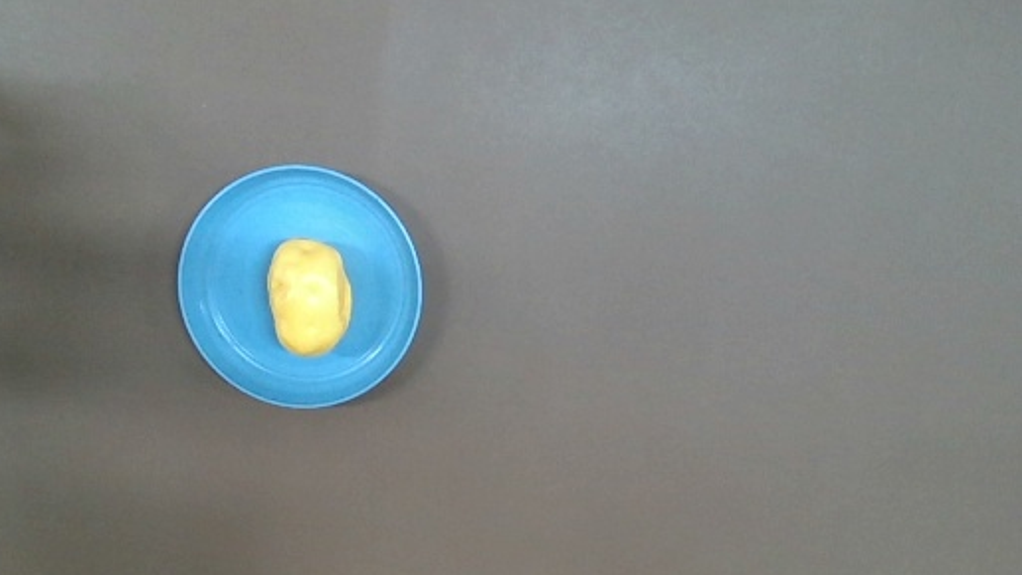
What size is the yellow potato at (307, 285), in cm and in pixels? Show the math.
True size ≈ 9.0 cm
Opposite edges: (300, 239), (319, 353)
Apparent size = sqrt((319 - 300)^2 + (353 - 239)^2) = 116 px
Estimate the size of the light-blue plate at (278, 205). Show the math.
True size ≈ 19.9 cm
Opposite edges: (300, 165), (300, 407)
Apparent size = 407 - 165 = 242 px
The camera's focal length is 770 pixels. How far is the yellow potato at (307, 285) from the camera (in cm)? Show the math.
Depth = focal length * true size / apparent size = 770 * 9.0 / 116 = 59.7 cm
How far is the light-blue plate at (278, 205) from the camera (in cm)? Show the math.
Depth = focal length * true size / apparent size = 770 * 19.9 / 242 = 63.3 cm
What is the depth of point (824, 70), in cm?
58.7
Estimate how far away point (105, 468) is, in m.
0.680
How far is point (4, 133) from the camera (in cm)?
61.9
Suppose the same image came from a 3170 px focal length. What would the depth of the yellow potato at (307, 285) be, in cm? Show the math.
Depth = focal length * true size / apparent size = 3170 * 9.0 / 116 = 245.9 cm
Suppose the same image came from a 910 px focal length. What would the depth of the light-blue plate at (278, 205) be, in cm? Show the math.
Depth = focal length * true size / apparent size = 910 * 19.9 / 242 = 74.8 cm
